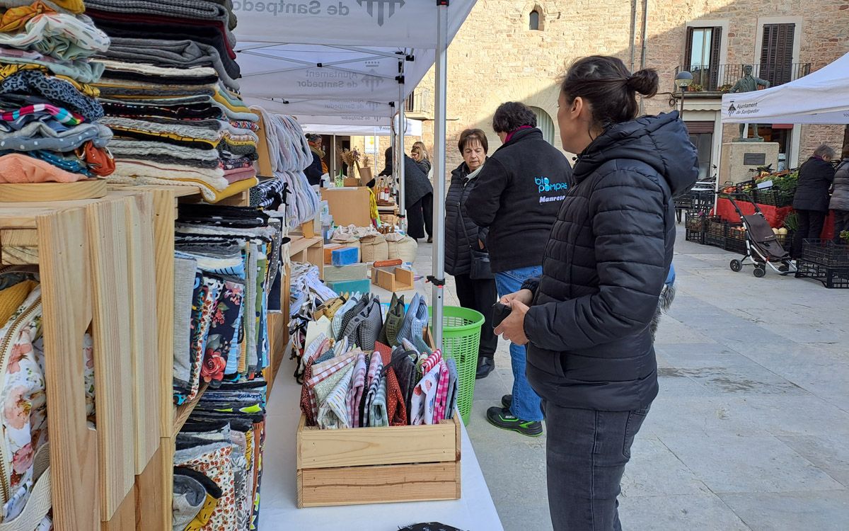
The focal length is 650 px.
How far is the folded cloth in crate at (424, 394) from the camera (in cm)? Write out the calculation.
Endpoints: (439, 362), (430, 424)
True size ≈ 21.4 cm
Apparent size = sqrt((439 - 430)^2 + (424 - 362)^2) = 63 px
Distance = focal length * true size / apparent size = 650 * 21.4 / 63 = 220.8 cm
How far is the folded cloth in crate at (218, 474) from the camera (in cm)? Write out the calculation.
Endpoints: (223, 445), (222, 530)
True size ≈ 21.0 cm
Apparent size = sqrt((223 - 222)^2 + (530 - 445)^2) = 85 px
Distance = focal length * true size / apparent size = 650 * 21.0 / 85 = 160.6 cm
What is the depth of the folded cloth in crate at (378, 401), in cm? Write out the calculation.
Endpoints: (381, 375), (384, 426)
True size ≈ 17.5 cm
Apparent size = sqrt((384 - 381)^2 + (426 - 375)^2) = 51 px
Distance = focal length * true size / apparent size = 650 * 17.5 / 51 = 223.0 cm
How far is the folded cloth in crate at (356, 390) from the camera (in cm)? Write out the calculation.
Endpoints: (361, 352), (352, 427)
True size ≈ 25.9 cm
Apparent size = sqrt((361 - 352)^2 + (427 - 352)^2) = 76 px
Distance = focal length * true size / apparent size = 650 * 25.9 / 76 = 221.5 cm
